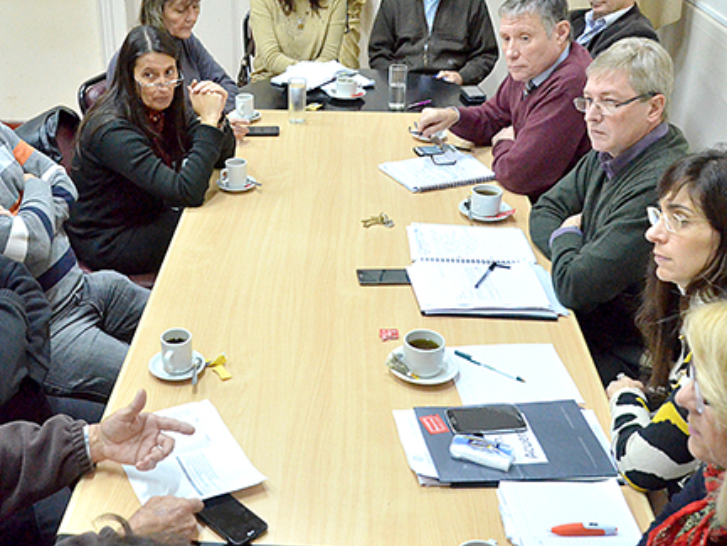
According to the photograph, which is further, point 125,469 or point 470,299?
point 470,299

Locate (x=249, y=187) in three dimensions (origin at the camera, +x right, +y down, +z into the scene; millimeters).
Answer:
(-355, -265, 2595)

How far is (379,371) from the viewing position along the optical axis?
174cm

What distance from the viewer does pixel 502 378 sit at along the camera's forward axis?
1.73m

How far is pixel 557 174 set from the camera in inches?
105

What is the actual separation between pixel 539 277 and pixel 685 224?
1.53 ft

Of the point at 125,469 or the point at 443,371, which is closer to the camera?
the point at 125,469

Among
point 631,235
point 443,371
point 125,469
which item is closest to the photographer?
point 125,469

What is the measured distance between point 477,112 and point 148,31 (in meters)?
1.19

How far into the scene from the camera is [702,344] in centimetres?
116

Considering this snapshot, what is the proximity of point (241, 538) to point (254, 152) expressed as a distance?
5.93 feet

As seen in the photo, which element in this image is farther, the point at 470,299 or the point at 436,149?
the point at 436,149

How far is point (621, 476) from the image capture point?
1492mm

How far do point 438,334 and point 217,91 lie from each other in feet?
4.13

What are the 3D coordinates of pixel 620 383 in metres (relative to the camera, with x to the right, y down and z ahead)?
(0.49, 0.21, 1.67)

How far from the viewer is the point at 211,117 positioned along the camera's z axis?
262 cm

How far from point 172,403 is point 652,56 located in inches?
57.9

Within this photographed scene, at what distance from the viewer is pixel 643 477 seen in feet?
4.74

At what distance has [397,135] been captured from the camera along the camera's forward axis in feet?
10.2

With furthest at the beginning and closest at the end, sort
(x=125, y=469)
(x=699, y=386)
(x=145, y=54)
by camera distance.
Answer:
(x=145, y=54), (x=125, y=469), (x=699, y=386)

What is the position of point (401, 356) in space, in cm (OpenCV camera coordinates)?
(8, 17, 177)

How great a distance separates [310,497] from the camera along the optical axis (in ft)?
4.60

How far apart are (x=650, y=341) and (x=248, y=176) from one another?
1338 mm
